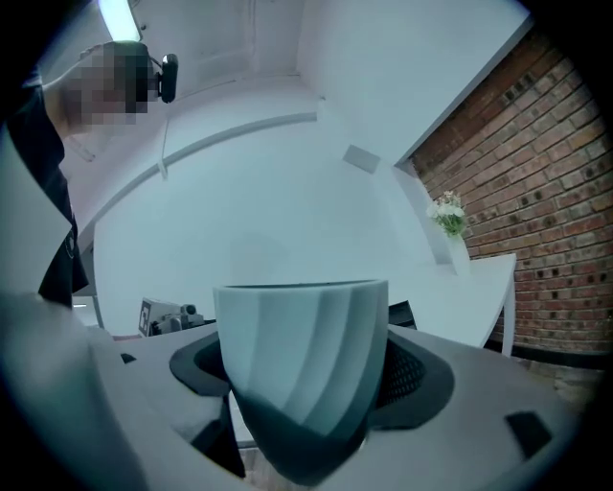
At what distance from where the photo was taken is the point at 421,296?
0.501 metres

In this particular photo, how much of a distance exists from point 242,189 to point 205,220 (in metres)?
0.264

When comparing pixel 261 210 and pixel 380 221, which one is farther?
pixel 380 221

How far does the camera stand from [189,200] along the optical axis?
682 mm

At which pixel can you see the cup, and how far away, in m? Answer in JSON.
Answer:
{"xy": [301, 344], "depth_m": 0.054}

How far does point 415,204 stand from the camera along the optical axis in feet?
2.274

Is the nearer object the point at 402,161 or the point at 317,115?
the point at 402,161

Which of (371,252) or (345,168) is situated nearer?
(371,252)

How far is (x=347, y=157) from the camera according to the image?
0.826 metres

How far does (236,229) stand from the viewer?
0.687m

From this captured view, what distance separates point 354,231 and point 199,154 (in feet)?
3.704

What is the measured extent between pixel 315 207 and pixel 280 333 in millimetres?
756

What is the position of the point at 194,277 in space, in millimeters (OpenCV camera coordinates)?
(-565, 156, 611)

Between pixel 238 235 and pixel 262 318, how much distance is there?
28.13 inches

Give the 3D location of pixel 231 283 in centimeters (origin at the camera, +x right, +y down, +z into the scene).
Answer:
(-36.3, 17.6, 63.3)

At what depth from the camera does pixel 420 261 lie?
746mm

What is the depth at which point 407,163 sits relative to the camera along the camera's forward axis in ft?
2.377

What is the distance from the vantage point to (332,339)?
0.181 feet
